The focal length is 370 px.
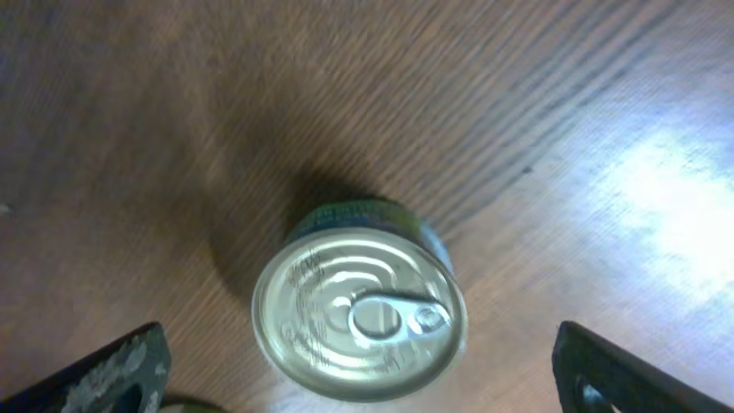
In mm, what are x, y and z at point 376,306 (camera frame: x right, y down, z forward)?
(5, 36, 131)

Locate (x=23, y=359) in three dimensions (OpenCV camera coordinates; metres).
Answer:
(-0.177, 0.081, 0.193)

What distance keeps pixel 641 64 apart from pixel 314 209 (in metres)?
0.129

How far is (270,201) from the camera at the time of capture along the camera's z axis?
0.154 m

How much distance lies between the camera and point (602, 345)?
0.253 feet

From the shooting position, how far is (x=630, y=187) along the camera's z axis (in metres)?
0.143

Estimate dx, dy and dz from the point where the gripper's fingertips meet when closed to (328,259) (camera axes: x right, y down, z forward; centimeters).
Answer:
(-1.2, -1.6, 3.1)

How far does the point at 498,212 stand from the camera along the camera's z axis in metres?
0.149

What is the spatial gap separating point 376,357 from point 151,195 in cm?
11.4

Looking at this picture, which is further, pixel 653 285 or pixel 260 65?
pixel 653 285

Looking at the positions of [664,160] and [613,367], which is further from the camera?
[664,160]

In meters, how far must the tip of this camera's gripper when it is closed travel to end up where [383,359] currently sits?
0.051

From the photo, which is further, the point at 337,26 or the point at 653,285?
the point at 653,285

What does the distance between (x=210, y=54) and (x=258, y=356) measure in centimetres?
13.8

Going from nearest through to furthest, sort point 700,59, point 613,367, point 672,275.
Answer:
point 613,367 < point 700,59 < point 672,275

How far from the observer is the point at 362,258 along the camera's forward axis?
0.411 feet

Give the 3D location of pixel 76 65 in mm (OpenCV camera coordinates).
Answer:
(-109, -53, 140)

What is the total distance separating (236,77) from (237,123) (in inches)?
0.67

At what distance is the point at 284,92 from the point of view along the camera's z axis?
0.139 metres

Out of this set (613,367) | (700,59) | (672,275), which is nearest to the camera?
(613,367)

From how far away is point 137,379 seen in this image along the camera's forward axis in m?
0.079

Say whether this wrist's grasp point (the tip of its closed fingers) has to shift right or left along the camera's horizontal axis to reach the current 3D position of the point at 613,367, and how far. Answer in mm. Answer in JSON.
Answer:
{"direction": "right", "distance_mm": 47}

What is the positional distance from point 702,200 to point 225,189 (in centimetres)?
18.9

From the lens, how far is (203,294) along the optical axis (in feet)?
0.564

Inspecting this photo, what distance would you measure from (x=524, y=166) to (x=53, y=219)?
201mm

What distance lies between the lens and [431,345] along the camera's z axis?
0.443 feet

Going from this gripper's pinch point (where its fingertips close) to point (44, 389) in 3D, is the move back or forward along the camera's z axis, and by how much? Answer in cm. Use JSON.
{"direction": "back", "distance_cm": 3.2}
